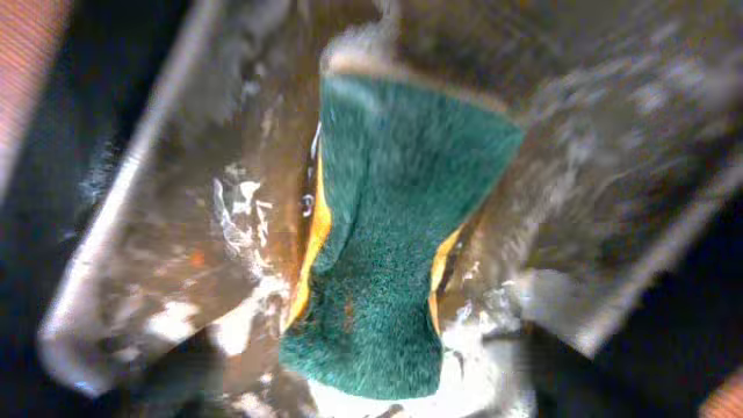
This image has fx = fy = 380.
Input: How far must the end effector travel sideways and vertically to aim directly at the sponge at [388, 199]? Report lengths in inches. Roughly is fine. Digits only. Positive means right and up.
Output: [0, 1]
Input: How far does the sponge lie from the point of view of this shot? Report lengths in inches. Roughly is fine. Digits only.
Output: 4
